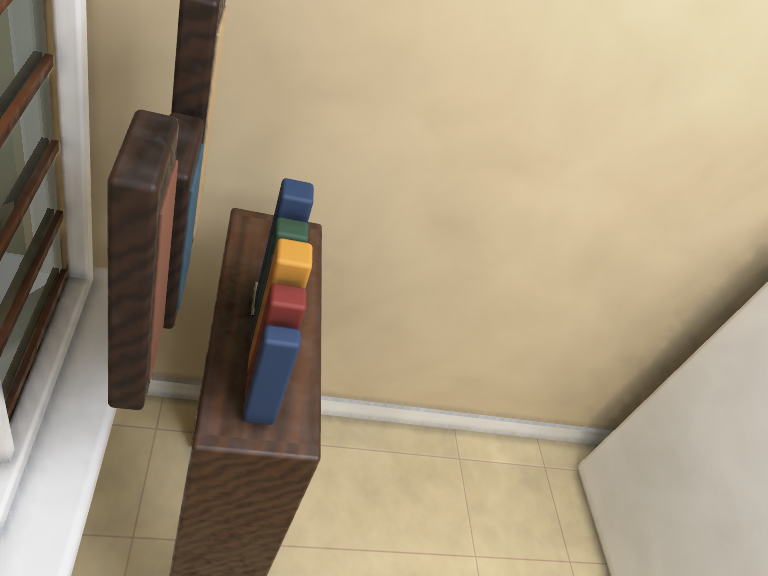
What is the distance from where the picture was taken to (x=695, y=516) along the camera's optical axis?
2056mm

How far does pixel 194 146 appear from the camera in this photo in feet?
3.398

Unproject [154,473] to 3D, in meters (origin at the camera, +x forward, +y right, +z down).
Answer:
(2.167, -0.796, 0.643)

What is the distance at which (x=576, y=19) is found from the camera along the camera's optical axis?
1.456 meters

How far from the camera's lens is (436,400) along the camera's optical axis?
255.5 centimetres

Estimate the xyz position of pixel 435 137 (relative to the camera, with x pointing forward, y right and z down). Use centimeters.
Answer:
(166.0, 13.7, -40.0)

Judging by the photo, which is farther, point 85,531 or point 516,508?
point 516,508

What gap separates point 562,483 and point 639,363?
62.1 centimetres

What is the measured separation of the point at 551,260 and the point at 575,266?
92 mm

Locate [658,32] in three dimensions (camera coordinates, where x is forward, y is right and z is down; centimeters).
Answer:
(149.2, 65.5, -61.0)

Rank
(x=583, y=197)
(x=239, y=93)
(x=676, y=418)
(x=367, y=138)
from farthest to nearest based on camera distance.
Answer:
(x=676, y=418)
(x=583, y=197)
(x=367, y=138)
(x=239, y=93)

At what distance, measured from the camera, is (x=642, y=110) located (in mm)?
1642

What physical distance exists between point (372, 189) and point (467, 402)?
1168 mm

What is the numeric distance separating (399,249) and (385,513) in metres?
1.031

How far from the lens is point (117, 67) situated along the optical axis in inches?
57.76

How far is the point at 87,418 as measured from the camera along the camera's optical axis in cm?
138.2

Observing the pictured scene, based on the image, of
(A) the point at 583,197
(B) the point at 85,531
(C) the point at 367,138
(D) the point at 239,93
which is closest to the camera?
(D) the point at 239,93

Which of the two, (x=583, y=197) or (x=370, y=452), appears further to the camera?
(x=370, y=452)

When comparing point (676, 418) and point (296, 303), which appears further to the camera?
point (676, 418)

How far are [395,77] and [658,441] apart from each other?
5.338 ft

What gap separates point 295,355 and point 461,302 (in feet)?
3.939

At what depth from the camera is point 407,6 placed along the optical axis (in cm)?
141.0

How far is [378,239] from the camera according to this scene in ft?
6.253
